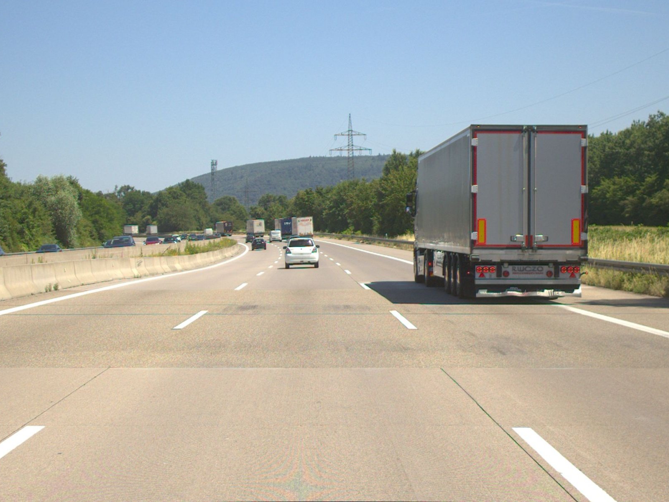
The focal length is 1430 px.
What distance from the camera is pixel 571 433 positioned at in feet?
36.4

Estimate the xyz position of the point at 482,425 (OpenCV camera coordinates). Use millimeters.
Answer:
(1191, 1394, 11544)

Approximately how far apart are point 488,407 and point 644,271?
28.3m

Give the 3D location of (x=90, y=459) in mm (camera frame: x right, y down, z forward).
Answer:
(-1650, 1407, 9706)

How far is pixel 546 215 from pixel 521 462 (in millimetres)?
21177

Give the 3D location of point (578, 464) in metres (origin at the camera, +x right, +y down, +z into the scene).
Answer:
(1.64, 1.42, 9.63)

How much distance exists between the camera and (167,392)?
13781 mm

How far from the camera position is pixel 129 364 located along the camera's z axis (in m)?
16.7

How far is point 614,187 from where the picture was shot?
30.6 m

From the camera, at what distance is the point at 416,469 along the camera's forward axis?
30.8 ft

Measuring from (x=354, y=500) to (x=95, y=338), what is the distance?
43.2 ft

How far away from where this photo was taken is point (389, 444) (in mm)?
10488

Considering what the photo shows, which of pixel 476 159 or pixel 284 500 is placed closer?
pixel 284 500

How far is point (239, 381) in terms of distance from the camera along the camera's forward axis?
49.4ft

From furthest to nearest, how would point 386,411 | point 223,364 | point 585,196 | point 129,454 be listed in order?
point 585,196 > point 223,364 > point 386,411 > point 129,454

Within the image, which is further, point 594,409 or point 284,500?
point 594,409

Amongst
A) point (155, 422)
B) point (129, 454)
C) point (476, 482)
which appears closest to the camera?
point (476, 482)

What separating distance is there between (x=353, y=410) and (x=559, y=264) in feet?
70.3

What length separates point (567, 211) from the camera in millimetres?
30513

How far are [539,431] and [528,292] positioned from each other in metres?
19.5

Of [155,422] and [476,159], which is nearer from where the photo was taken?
[155,422]

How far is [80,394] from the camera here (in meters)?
13.6

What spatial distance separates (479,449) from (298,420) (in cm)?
203
